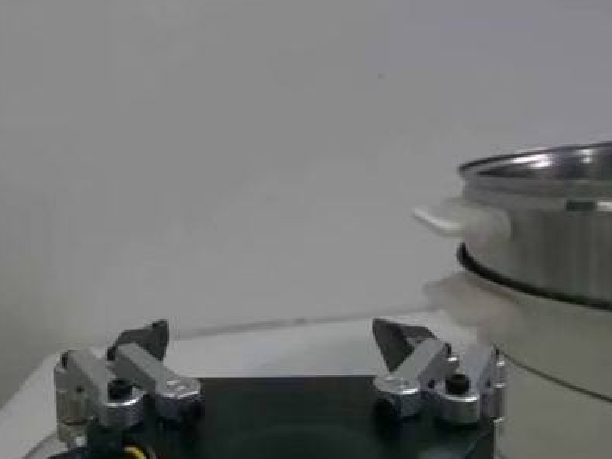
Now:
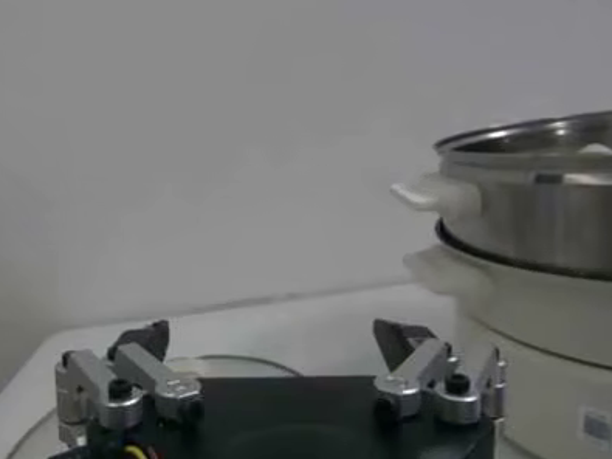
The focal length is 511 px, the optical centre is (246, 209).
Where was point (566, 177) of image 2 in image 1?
[599, 205]
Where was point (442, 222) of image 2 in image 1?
[464, 249]
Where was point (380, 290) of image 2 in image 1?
[391, 317]
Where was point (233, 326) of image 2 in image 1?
[239, 349]
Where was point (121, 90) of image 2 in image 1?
[133, 105]
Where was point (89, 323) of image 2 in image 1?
[91, 340]
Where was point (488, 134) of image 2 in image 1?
[513, 159]
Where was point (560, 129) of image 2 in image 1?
[587, 156]
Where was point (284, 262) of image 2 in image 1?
[293, 285]
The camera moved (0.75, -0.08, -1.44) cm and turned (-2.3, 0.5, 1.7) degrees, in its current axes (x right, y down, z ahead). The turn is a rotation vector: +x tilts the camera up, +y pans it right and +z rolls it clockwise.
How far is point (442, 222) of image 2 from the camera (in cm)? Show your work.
Same point in image 1: (464, 249)
Lens distortion: small
Without the rotation = (464, 249) rotated by (2.3, -0.5, -1.7) degrees = (459, 222)
Parallax in x = 459 - 442 = 17 px
Pixels from centre = 459 - 246 = 213 px
Depth = (focal length * move right - pixels from centre * move ahead) / parallax = (511 * 0.75 - 213 * (-1.44)) / 17 = (383.25 - (-306.72)) / 17 = 689.97 / 17 = 40.6 cm
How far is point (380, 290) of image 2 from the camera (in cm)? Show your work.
Same point in image 1: (391, 317)
Lens distortion: small
Without the rotation = (391, 317) rotated by (2.3, -0.5, -1.7) degrees = (388, 291)
Parallax in x = 388 - 380 = 8 px, too small to triangulate
Depth: about 71.3 cm
